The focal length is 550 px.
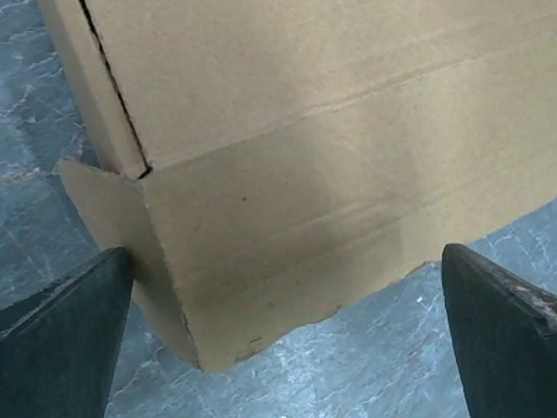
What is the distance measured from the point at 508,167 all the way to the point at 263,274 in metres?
0.090

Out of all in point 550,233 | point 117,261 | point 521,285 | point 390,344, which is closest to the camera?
point 521,285

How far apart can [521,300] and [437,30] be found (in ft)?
0.273

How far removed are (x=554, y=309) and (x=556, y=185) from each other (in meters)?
0.108

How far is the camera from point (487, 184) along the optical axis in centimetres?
17.1

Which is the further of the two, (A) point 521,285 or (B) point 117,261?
(B) point 117,261

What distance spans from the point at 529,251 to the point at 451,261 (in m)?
0.118

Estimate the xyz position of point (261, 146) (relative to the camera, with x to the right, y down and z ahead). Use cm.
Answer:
(-0.4, -1.5, 13.2)

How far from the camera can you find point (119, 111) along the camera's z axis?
122 millimetres

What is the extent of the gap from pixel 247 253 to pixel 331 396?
0.092 metres

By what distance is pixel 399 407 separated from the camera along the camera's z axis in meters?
0.213

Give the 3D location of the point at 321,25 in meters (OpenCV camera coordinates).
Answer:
(0.011, -0.046, 0.137)

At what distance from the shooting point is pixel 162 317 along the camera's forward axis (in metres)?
0.151

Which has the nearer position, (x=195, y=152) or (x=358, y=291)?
(x=195, y=152)

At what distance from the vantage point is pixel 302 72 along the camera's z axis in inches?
5.32

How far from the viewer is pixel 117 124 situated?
4.78 inches

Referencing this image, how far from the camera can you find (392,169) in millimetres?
151

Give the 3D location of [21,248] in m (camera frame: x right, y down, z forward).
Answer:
(-0.079, 0.012, 0.169)

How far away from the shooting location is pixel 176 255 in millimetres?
130

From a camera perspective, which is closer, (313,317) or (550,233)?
(313,317)

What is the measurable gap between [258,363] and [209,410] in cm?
2.2

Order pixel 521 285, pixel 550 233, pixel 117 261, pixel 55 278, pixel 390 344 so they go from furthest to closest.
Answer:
pixel 550 233 > pixel 390 344 > pixel 55 278 > pixel 117 261 > pixel 521 285

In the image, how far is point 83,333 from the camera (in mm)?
115
